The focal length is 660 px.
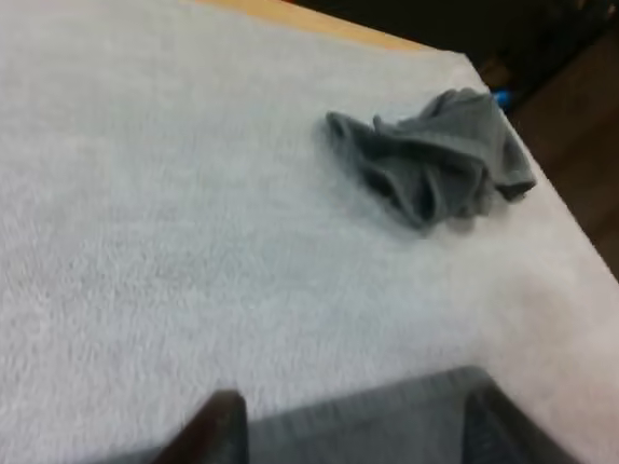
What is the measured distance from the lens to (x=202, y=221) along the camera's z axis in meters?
0.347

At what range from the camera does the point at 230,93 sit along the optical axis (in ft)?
1.404

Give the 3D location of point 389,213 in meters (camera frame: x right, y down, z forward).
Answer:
(0.056, -0.013, 0.453)

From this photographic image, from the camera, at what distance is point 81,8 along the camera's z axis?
39.0 cm

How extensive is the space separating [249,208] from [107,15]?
0.484 ft

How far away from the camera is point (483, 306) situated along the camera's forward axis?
449mm

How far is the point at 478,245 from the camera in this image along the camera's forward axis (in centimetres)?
49.5

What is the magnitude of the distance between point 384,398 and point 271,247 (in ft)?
0.334

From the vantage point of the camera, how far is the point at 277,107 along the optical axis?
1.477 feet

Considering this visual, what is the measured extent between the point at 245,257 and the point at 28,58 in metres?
0.149

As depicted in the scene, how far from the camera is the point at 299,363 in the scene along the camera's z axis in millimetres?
327

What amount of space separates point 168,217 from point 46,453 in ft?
0.433

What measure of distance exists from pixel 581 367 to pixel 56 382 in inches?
14.46

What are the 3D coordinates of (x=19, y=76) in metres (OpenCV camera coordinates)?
(-0.143, -0.077, 0.333)

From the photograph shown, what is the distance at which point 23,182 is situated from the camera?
298mm

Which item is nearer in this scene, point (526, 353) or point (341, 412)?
point (341, 412)

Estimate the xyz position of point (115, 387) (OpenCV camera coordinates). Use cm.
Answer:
(-7.7, 6.2, 26.7)

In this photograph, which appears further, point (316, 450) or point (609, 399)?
point (609, 399)

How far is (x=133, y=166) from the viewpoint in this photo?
34.1 centimetres

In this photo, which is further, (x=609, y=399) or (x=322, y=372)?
(x=609, y=399)

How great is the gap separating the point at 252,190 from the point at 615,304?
35.8 centimetres
